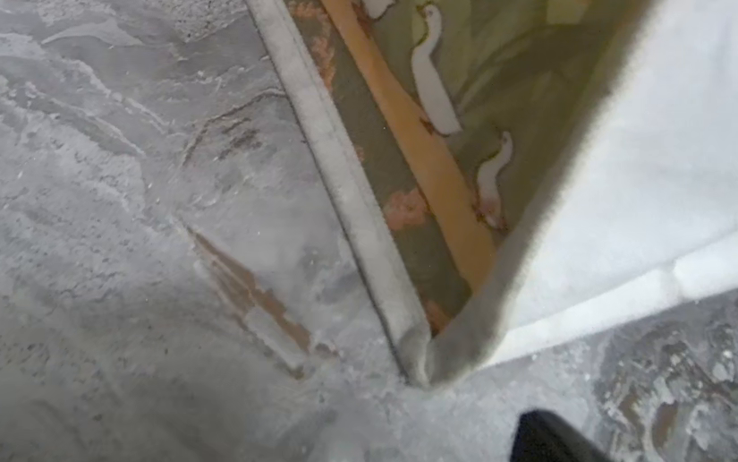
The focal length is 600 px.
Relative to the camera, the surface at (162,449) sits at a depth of 15.5 centimeters.
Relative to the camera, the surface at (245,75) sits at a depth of 21.4 centimeters.
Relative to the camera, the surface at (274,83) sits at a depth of 21.5 centimeters.
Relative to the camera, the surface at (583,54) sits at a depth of 12.1 centimeters.
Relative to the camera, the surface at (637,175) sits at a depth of 13.0 centimeters.
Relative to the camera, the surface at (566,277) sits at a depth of 15.5 centimeters.
